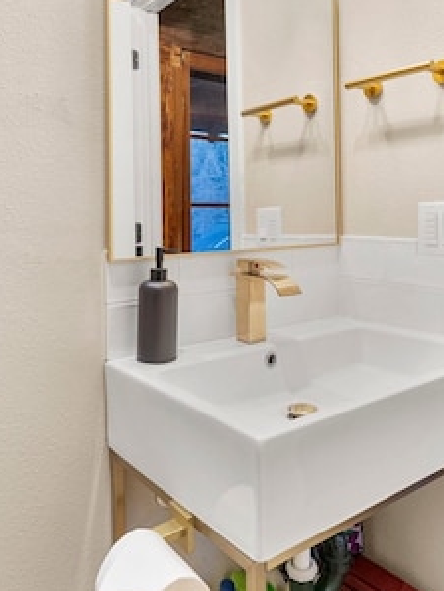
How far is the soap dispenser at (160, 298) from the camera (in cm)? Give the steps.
Edges: (159, 247), (157, 364)
Actual size ≈ 22.5 cm
Apparent size = √((159 − 157)² + (364 − 247)²) = 117 px
Focal length ≈ 570 px
Depth = focal length × actual size / apparent size = 570 × 22.5 / 117 = 109.6 cm
